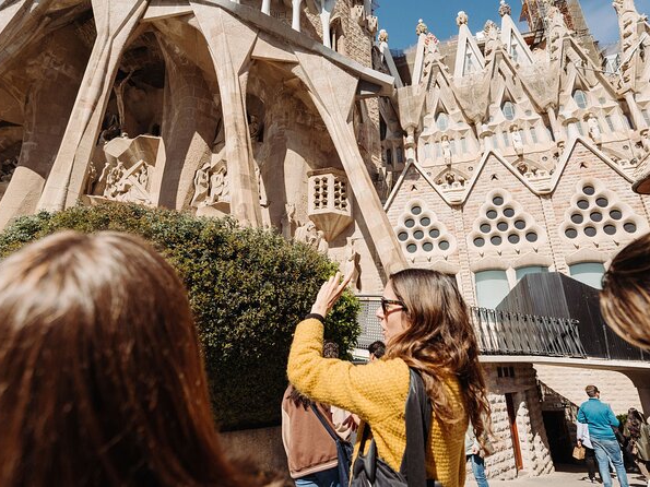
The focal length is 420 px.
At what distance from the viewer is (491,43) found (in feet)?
76.8

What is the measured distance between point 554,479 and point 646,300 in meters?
9.05

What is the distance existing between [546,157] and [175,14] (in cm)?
1619

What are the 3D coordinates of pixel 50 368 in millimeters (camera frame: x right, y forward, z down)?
(-357, 550, 163)

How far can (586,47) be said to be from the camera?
28.2 metres

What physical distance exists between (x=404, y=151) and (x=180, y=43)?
11.5 m

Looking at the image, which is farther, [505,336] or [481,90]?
[481,90]

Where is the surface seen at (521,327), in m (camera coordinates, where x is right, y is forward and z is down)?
(4.20, 8.77, 1.79)

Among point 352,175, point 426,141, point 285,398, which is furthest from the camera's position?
point 426,141

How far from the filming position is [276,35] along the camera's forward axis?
41.8 ft

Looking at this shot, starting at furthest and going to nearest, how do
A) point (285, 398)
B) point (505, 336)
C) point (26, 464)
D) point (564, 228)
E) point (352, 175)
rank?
point (564, 228), point (352, 175), point (505, 336), point (285, 398), point (26, 464)

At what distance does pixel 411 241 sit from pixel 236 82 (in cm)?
776

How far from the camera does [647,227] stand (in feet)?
42.3

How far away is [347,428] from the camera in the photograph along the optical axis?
110 inches

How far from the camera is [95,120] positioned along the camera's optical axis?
1096 centimetres

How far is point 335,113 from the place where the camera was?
12.2 meters

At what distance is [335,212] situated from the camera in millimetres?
12566

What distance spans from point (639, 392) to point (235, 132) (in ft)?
36.0

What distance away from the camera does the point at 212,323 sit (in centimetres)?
507

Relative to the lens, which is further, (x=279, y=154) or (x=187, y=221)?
(x=279, y=154)

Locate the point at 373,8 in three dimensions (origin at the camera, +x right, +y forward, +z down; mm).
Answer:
(2845, 24407, -13876)

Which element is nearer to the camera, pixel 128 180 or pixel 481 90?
pixel 128 180

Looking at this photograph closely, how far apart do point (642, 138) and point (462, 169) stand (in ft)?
24.1
